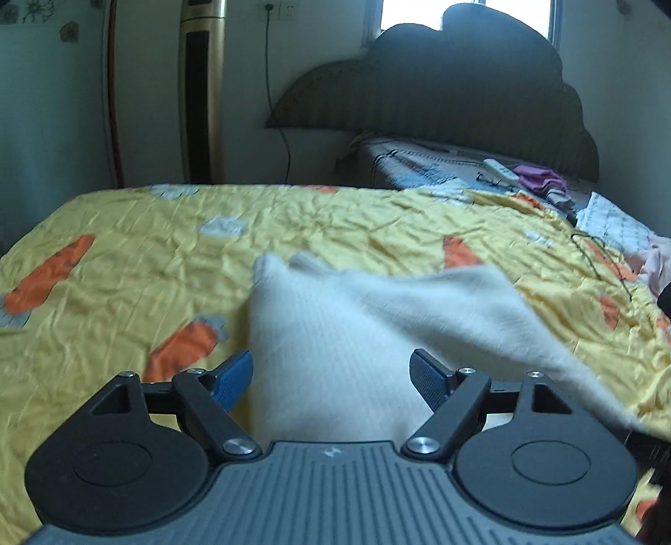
[request] depth of point (x=292, y=246)
In mm, please.
[reply] 420 millimeters
[request] Can you tell how far point (x=567, y=148) is from the camera? In mm, please.
[reply] 1431 millimeters
[request] the depth at the bedspread at (x=126, y=260)? In mm, please. Don't guess: give "missing" if it isn't shown.
[reply] 356 millimeters
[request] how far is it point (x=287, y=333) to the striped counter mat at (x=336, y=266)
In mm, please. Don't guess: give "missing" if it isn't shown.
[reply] missing
